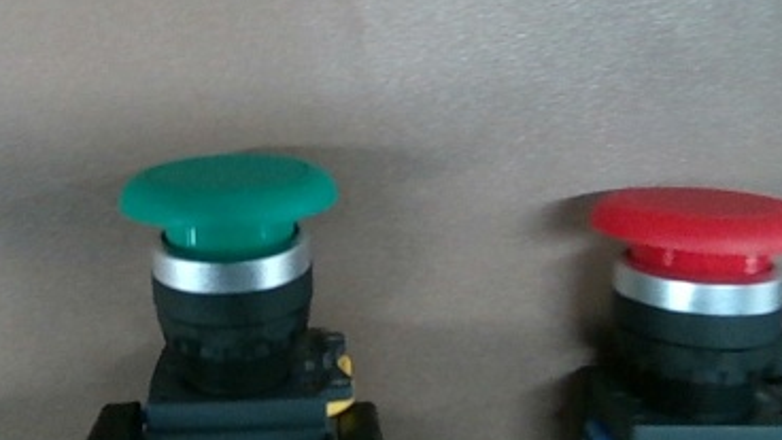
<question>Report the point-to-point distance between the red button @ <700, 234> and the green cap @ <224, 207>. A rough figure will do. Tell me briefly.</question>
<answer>Somewhere around 84 mm.</answer>
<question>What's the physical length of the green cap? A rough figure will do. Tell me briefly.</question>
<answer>38 mm, roughly.</answer>
